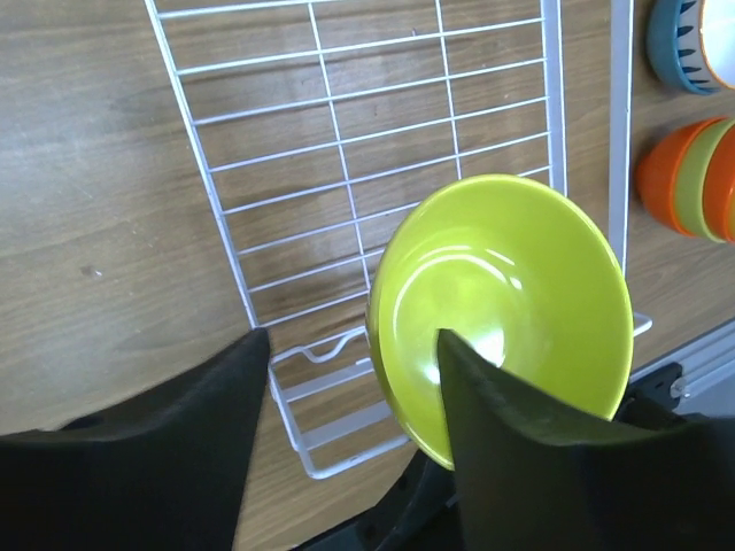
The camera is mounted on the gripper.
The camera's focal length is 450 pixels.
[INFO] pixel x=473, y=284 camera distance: 20.7 cm
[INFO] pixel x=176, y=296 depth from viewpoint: 31.4 cm
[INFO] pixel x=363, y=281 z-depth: 36.9 cm
